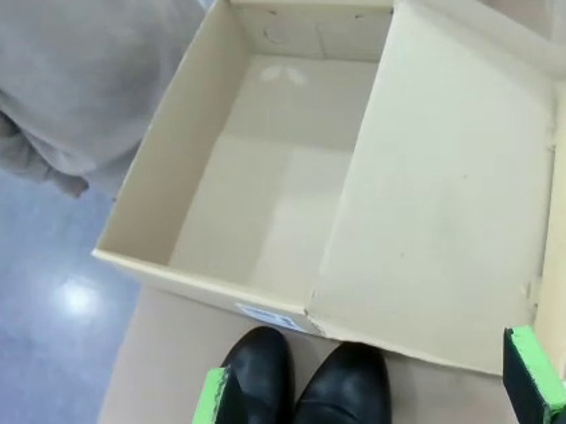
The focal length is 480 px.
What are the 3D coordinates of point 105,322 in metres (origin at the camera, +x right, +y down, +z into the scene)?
(-0.601, 0.362, 1.525)

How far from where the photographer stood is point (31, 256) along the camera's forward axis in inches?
68.87

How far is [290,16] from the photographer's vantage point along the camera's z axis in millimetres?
539

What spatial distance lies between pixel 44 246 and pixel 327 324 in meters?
1.713

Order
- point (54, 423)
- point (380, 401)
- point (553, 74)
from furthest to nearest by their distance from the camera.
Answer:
point (54, 423) → point (553, 74) → point (380, 401)

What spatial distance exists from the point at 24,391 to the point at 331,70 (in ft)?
5.227

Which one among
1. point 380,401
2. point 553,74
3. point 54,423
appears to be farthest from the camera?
point 54,423

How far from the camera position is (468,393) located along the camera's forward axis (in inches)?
15.29

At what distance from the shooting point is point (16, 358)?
5.179ft

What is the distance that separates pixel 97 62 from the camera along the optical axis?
21.78 inches

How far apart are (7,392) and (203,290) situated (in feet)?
5.304

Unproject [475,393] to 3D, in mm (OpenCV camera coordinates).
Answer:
(168, 163, 386)

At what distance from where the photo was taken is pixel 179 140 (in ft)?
1.715

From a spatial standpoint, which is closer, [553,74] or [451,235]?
[451,235]

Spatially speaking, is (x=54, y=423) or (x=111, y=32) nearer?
(x=111, y=32)

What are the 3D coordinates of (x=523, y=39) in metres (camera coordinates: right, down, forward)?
(0.254, -0.189, 0.454)

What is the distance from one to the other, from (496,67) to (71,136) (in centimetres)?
52.9

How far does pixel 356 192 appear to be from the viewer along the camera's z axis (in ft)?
1.229

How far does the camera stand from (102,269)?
161.8 centimetres

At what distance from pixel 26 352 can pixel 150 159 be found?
1478 mm

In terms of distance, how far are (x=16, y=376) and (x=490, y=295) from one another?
5.695 feet

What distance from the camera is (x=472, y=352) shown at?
0.368 m

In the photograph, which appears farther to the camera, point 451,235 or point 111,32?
point 111,32
